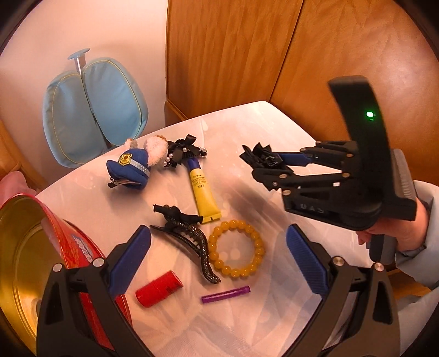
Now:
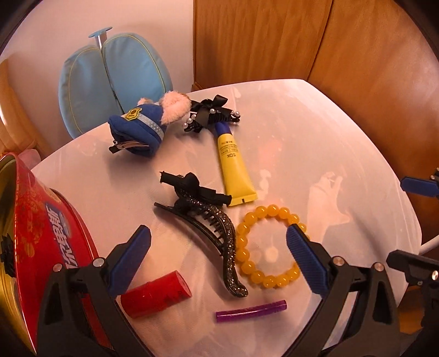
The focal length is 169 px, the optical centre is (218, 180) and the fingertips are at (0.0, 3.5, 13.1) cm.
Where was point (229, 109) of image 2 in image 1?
[198, 147]
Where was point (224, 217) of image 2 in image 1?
[199, 231]
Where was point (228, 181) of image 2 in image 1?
[200, 205]
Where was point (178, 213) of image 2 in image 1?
[167, 231]
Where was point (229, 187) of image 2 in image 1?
[201, 209]
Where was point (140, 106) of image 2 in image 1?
[130, 152]
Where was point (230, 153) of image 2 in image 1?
[200, 184]
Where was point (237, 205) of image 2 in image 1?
[207, 222]
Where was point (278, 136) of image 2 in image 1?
[238, 164]
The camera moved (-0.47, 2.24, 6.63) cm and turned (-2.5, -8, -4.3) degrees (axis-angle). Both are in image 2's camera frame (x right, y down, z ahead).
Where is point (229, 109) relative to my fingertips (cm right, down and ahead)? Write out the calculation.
In image 1: (198, 147)
Lens distortion: too large to triangulate
Estimated depth ≈ 19.0 cm
Right of the camera ≈ 1.4 cm
Down from the camera ≈ -8.5 cm
Offset = (right, down, depth) − fingertips = (1.4, -8.5, 19.0) − (0.0, 3.5, 13.1) = (1.4, -12.0, 5.9) cm
Between the fingers? no
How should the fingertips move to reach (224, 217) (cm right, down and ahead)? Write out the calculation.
In image 1: (199, 231)
Lens distortion: small
Without the rotation = (199, 231) rotated by (2.5, 8, 4.3) degrees = (219, 222)
Disparity in x = 219 − 224 = -5 px, too small to triangulate
Estimated depth ≈ 13.2 cm
Right of the camera = (x − centre x) × depth ÷ focal length = (224 − 218) × 13.2 ÷ 169 = 0.5 cm
Down from the camera = (y − centre y) × depth ÷ focal length = (217 − 180) × 13.2 ÷ 169 = 2.9 cm
Offset = (right, down, depth) − fingertips = (0.5, 2.9, 13.2) − (0.0, 3.5, 13.1) = (0.5, -0.6, 0.1) cm
Between the fingers? yes
